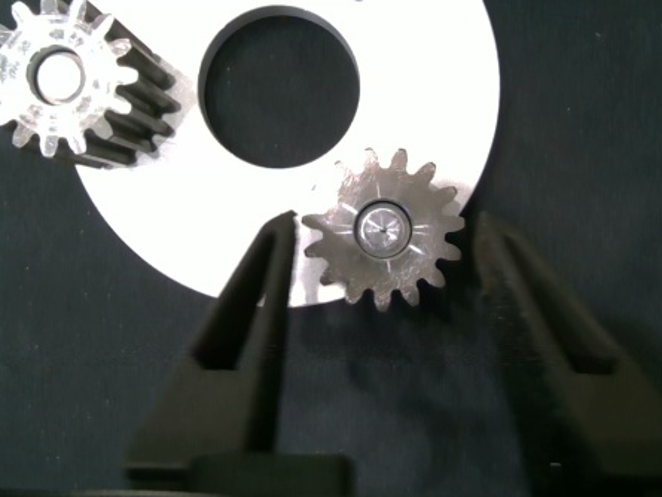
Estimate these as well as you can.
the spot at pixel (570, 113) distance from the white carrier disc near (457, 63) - 4.3 centimetres
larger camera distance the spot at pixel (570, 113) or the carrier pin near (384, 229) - The spot at pixel (570, 113)
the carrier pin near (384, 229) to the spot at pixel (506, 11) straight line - 9.1 centimetres
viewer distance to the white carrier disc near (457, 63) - 15.0 centimetres
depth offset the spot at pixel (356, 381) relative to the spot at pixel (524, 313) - 7.1 centimetres
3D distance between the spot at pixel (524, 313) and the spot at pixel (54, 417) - 15.4 centimetres
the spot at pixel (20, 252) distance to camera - 16.1 centimetres
